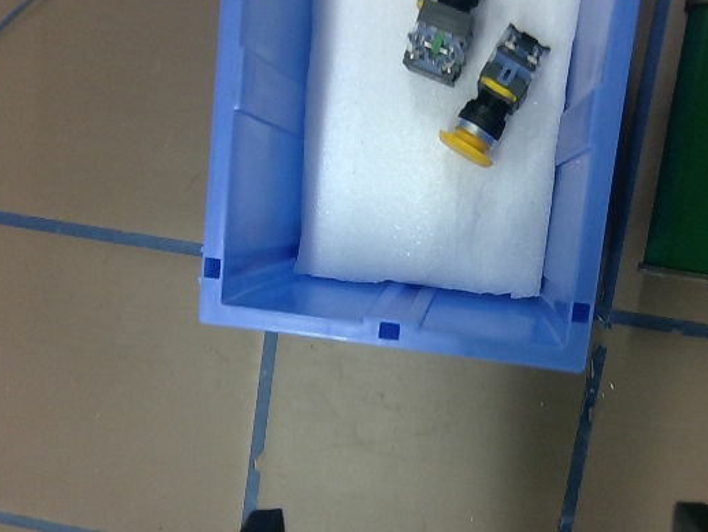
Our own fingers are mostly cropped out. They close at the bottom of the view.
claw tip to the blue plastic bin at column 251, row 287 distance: 23.9cm
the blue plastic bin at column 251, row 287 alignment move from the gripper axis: left by 11.3cm and up by 3.8cm
